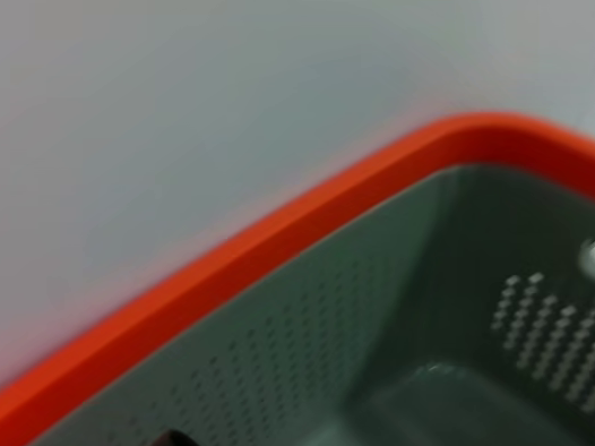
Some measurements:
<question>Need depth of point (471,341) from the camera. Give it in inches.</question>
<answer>16.4 in</answer>
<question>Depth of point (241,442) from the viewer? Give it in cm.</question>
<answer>35.0 cm</answer>
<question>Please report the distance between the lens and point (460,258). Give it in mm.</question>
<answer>372 mm</answer>
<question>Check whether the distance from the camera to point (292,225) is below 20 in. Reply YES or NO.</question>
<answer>YES</answer>
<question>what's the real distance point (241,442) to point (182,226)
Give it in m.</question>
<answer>0.149 m</answer>
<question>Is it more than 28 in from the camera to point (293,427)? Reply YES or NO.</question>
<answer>NO</answer>
